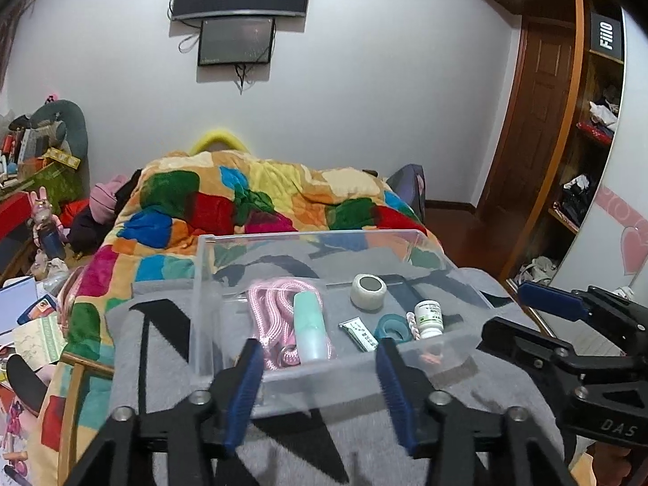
Mirror this picture across its vertical midline: is the white pill bottle at pixel (428, 319) now left or right of centre? Answer: left
If the column index for the mint tube at pixel (310, 331) were accidentally copied from the white pill bottle at pixel (428, 319), would it be too small or too large, with columns numbered left to right? Answer: too large
